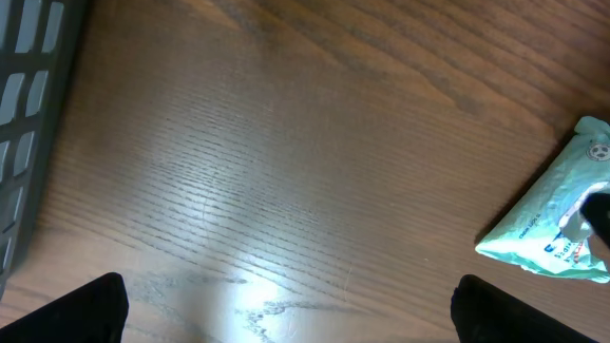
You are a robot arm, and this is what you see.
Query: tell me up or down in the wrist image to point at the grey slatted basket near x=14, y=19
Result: up
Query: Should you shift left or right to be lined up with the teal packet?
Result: right
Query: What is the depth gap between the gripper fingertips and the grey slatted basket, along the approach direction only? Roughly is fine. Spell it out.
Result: three inches
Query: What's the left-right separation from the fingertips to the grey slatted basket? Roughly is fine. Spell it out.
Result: left five inches
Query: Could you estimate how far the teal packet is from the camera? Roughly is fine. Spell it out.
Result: ten inches
